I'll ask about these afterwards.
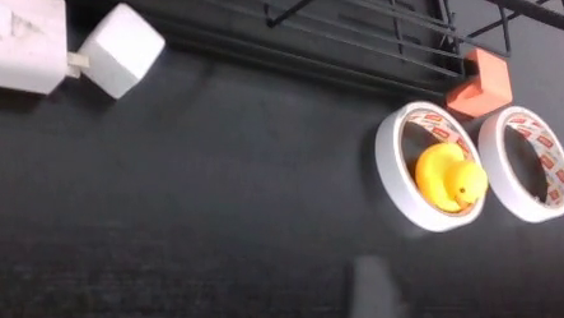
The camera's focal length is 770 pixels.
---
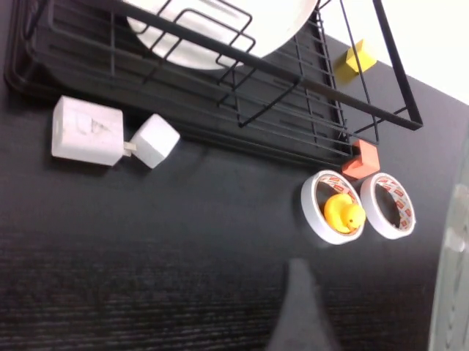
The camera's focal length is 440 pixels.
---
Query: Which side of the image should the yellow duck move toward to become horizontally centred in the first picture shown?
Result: left
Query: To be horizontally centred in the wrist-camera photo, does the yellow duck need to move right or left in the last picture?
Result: left
